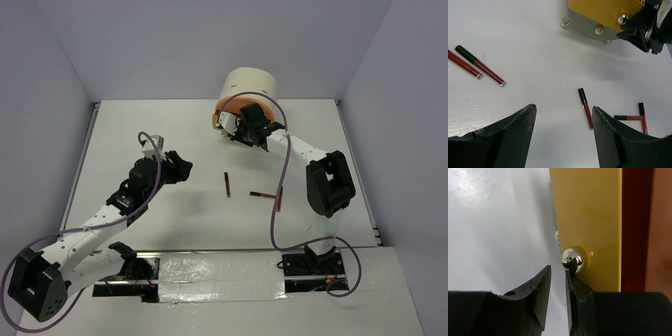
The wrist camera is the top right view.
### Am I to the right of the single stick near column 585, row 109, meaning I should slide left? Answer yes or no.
no

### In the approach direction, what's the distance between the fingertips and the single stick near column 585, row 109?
That'd be 4.5 in.

